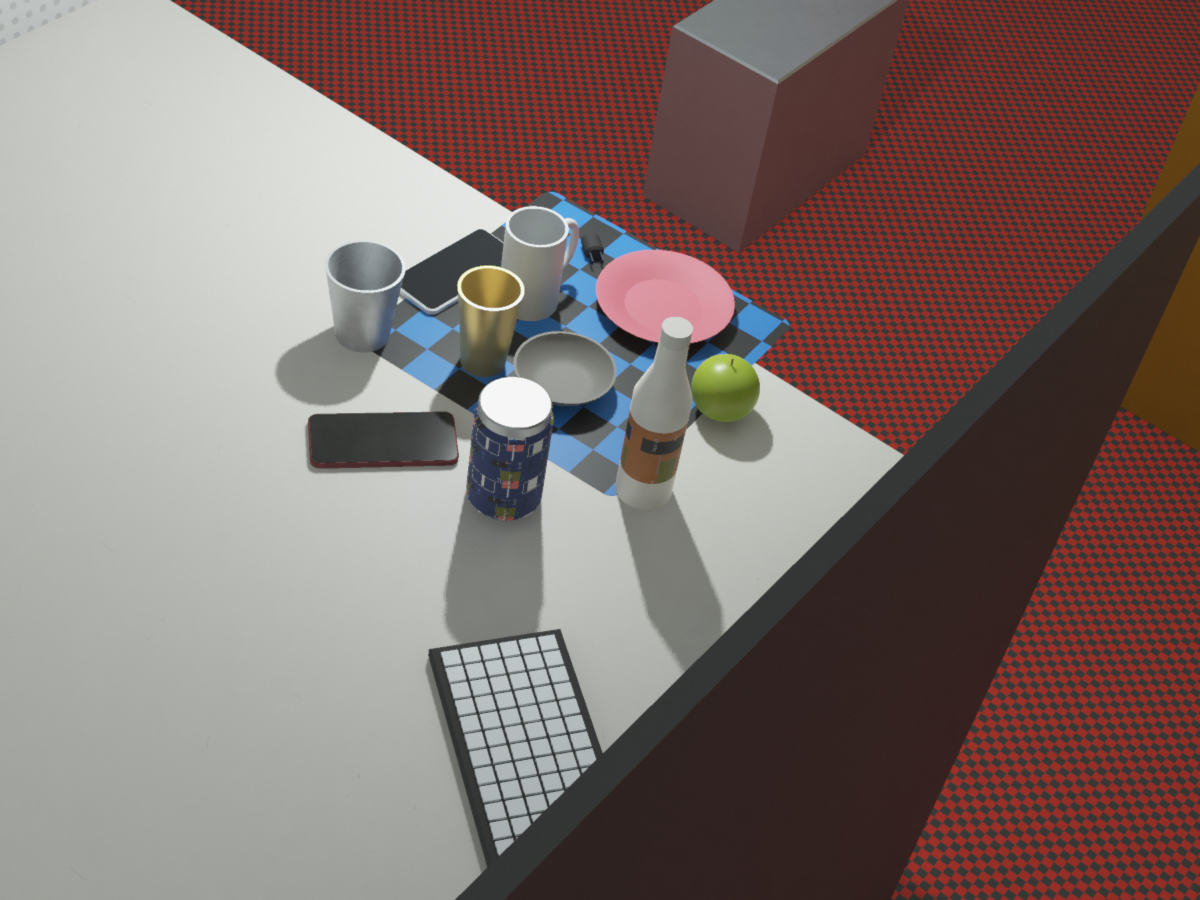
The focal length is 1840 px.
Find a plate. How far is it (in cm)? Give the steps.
Pixel: (664, 294)
Edge pixels: (596, 294), (733, 298)
Size in the image = √((733 - 596)² + (298 - 294)²) = 137 px
Physical size ≈ 16.1 cm
Depth = focal length · physical size / size in the image = 1840 · 16.1 / 137 = 216.2 cm
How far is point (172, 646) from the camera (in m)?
1.72
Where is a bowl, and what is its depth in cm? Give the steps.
Pixel: (566, 367)
Edge pixels: (530, 339), (603, 394)
Size in the image = √((603 - 530)² + (394 - 339)²) = 91 px
Physical size ≈ 10.5 cm
Depth = focal length · physical size / size in the image = 1840 · 10.5 / 91 = 212.3 cm
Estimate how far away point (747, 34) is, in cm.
325.9
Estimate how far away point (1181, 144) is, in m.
2.93
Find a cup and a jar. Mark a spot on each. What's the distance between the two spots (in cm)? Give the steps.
Cup: at (487, 318), depth ≈ 194.3 cm
Jar: at (509, 448), depth ≈ 179.4 cm
Difference in the image plane ≈ 14.1 cm
Depth difference = 194.3 - 179.4 = 14.9 cm
Distance = √(difference in the image plane² + depth difference²) = √(14.1² + 14.9²) = 20.5 cm
